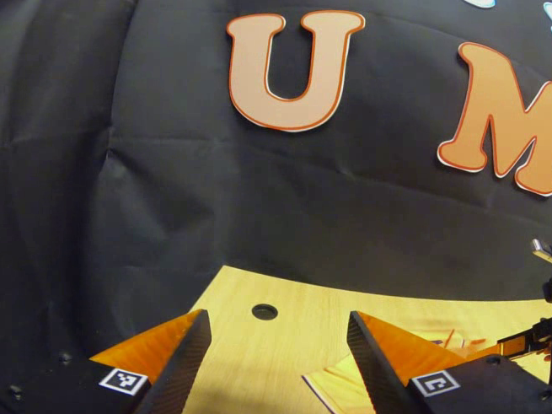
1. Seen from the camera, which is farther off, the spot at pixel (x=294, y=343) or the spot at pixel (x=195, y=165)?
The spot at pixel (x=195, y=165)
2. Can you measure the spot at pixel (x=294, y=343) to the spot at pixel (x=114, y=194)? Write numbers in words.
Five hundred fifty-six millimetres
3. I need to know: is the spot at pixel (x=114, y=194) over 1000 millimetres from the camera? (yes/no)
No
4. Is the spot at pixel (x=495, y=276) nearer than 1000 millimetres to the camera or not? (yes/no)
Yes
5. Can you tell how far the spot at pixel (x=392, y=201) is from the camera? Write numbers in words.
Five hundred thirty-one millimetres
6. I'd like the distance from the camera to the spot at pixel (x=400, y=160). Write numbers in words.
Four hundred ninety-seven millimetres
